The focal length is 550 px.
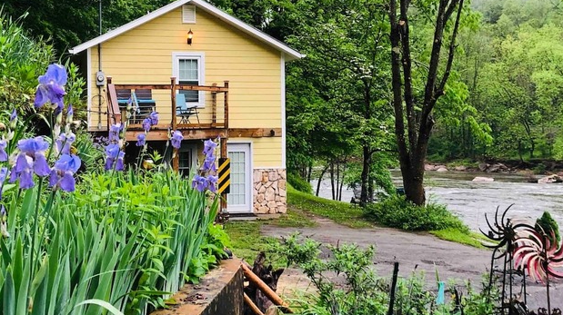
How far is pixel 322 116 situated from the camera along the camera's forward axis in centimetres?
1793

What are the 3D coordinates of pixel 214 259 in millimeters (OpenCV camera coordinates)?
(-353, 534, 2840)

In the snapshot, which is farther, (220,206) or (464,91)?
(464,91)

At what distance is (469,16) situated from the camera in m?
16.0

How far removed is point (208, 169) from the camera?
317 cm

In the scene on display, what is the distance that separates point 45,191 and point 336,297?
201cm

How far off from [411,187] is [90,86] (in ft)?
28.4

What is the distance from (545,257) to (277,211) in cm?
1122

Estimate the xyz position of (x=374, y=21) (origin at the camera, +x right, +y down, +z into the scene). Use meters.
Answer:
(3.09, -4.55, 18.49)

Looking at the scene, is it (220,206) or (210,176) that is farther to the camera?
(220,206)

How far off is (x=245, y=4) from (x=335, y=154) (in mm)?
6289

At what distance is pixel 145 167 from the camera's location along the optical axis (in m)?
3.59

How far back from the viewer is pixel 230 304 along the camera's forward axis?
2.69 meters

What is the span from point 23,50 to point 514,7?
244 ft

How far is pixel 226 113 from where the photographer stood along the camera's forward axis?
1281 centimetres

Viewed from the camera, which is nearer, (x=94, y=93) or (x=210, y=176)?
(x=210, y=176)

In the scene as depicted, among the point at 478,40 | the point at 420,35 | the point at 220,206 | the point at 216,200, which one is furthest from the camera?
the point at 478,40

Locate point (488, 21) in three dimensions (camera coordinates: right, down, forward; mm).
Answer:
(26537, -17460, 71507)

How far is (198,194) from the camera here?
284 cm

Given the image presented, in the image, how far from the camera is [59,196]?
2.04 m

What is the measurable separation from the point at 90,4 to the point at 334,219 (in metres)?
11.5

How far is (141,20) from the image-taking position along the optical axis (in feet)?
43.2

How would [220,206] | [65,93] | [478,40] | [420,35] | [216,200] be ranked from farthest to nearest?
1. [478,40]
2. [420,35]
3. [220,206]
4. [216,200]
5. [65,93]
